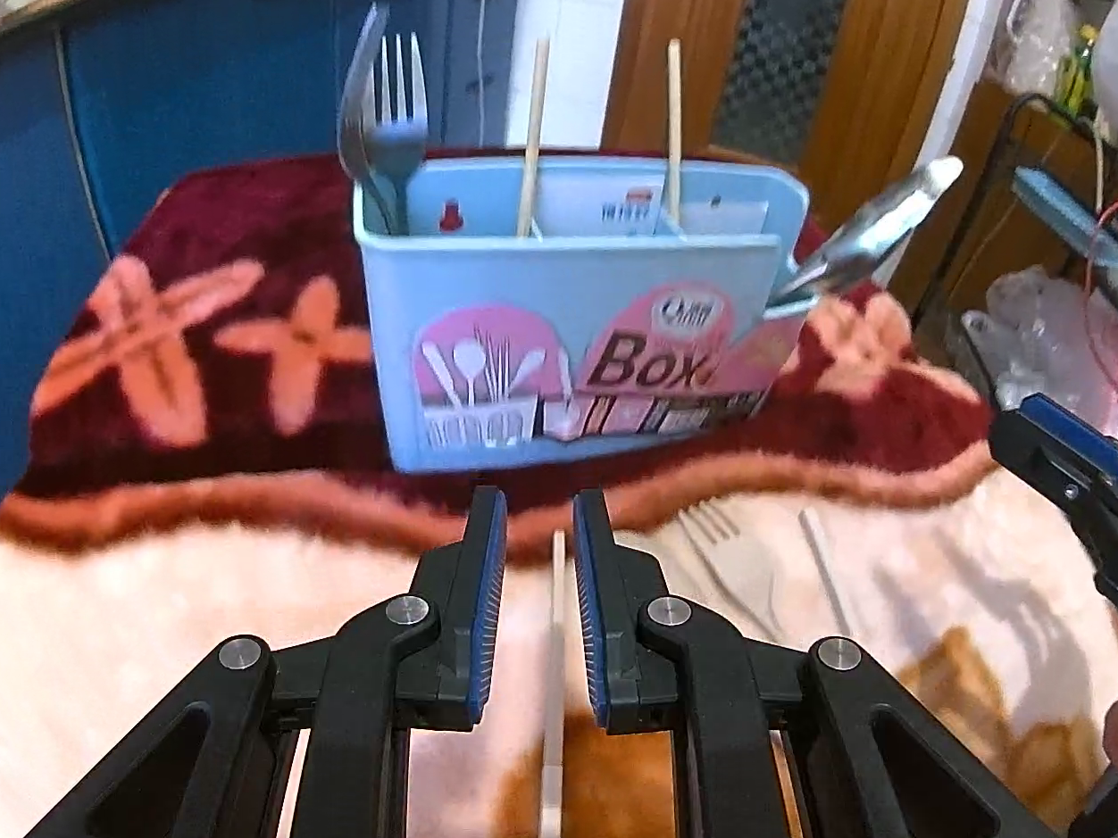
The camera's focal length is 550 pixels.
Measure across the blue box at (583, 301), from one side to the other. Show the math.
Physical size ≈ 12.5 cm
Edge pixels: (578, 157), (590, 456)
Size in the image = sqrt((590 - 578)^2 + (456 - 157)^2) = 299 px
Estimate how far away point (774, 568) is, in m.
0.201
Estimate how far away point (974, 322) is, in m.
0.476
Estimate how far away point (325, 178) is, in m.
0.400
